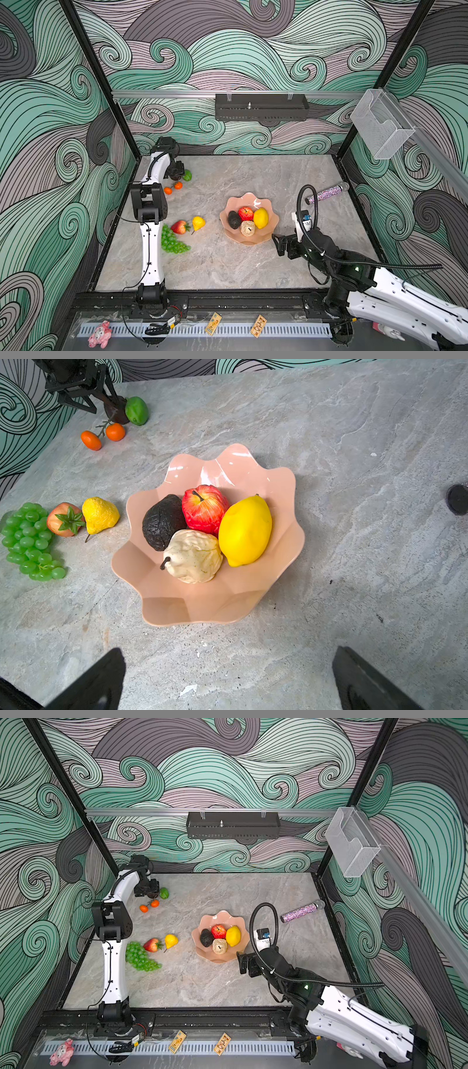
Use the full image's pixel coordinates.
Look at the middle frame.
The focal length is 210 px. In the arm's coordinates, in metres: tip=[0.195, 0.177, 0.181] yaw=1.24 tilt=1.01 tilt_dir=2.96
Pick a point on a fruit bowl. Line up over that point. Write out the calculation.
Fruit bowl: at (212, 607)
Going straight down, the gripper lands at: (261, 665)
Error right in the picture ≈ -0.047 m
Error up in the picture ≈ 0.055 m
Picture right, in the arm's axes = (cos(yaw), sin(yaw)) = (cos(1.24), sin(1.24)) = (0.325, 0.946)
Picture up, in the arm's axes = (-sin(yaw), cos(yaw)) = (-0.946, 0.325)
Move = error right * picture right + error up * picture up = -0.047 * (0.325, 0.946) + 0.055 * (-0.946, 0.325) = (-0.067, -0.027) m
New position = tip + move = (0.195, 0.177) + (-0.067, -0.027) = (0.128, 0.150) m
Distance to move = sqrt((-0.067)^2 + (-0.027)^2) = 0.072 m
Lined up before moving (within 0.02 m)? 0.072 >= 0.02, so no
